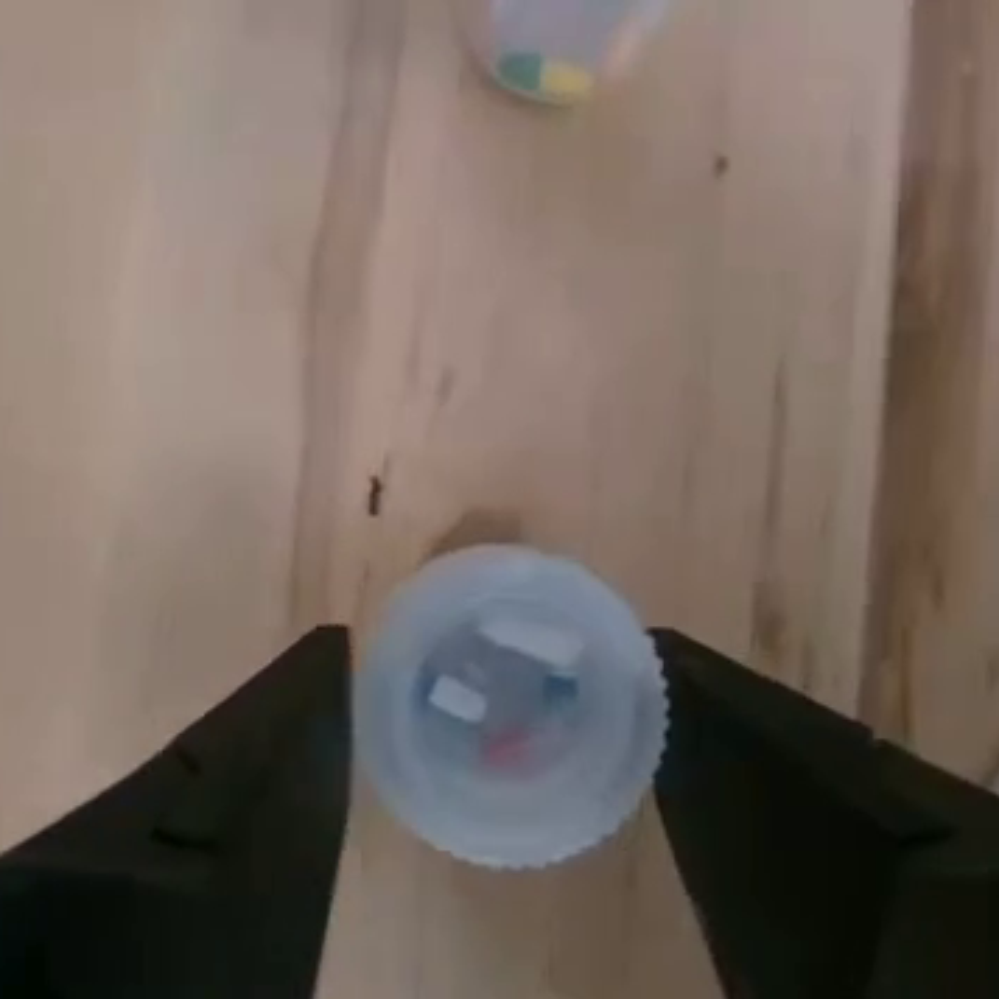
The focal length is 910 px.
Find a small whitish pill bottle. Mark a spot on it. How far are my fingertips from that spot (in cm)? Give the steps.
Where the fingertips would meet: pixel (508, 663), depth ≈ 10.9 cm
Small whitish pill bottle: pixel (510, 703), depth ≈ 9.1 cm
Ahead = object depth - fingertip depth = 9.1 - 10.9 = -1.8 cm
Right of the fingertips ≈ -0.1 cm
Down from the fingertips ≈ 0.1 cm
Total distance = sqrt(ahead^2 + right^2 + down^2) = sqrt((-1.8)^2 + (-0.1)^2 + 0.1^2) = 1.8 cm
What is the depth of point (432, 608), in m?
0.093
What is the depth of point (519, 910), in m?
0.150
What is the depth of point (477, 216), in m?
0.164
